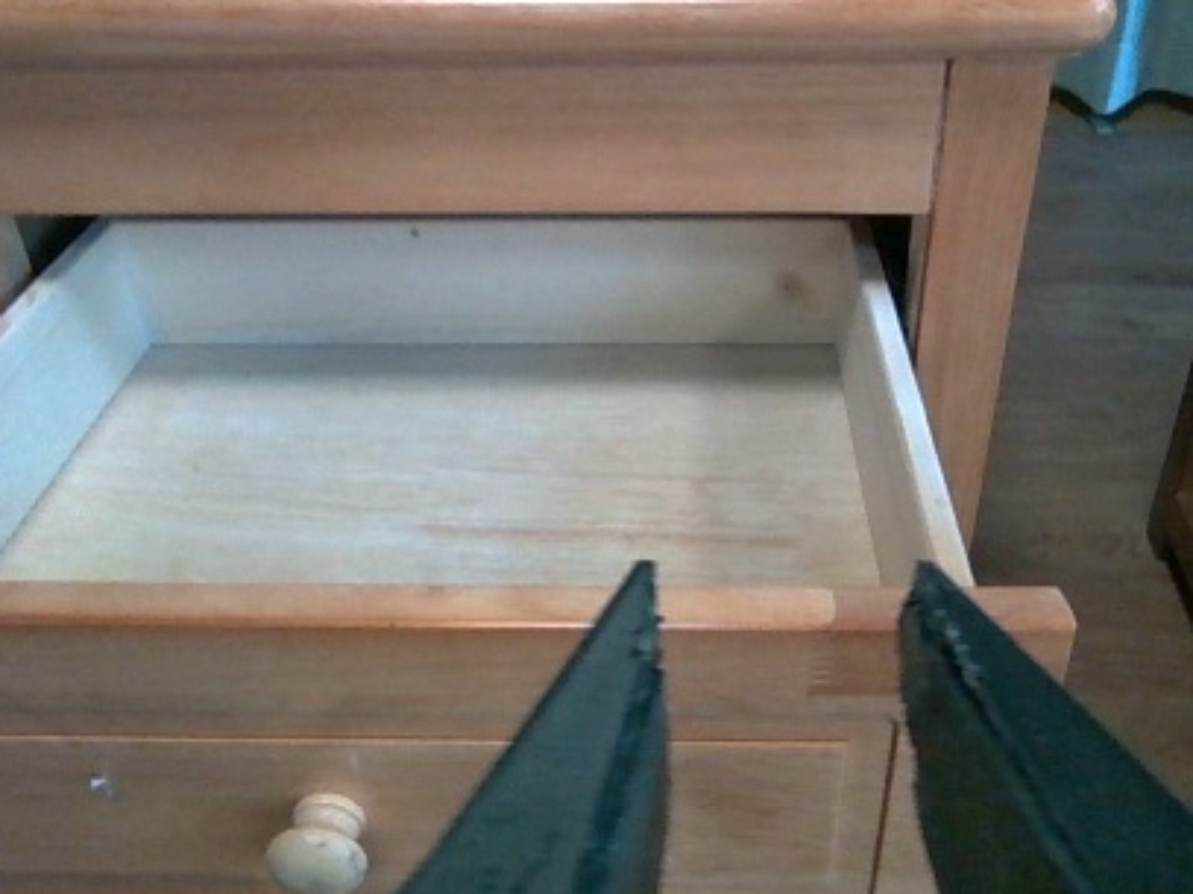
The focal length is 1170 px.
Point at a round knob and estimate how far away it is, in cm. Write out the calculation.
Pixel: (315, 857)
Endpoints: (268, 847), (362, 847)
Size in the image = 362 − 268 = 94 px
True size ≈ 2.4 cm
Depth = focal length × true size / size in the image = 1170 × 2.4 / 94 = 29.9 cm
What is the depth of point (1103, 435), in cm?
102.0
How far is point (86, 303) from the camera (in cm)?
49.8
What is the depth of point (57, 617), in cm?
27.2
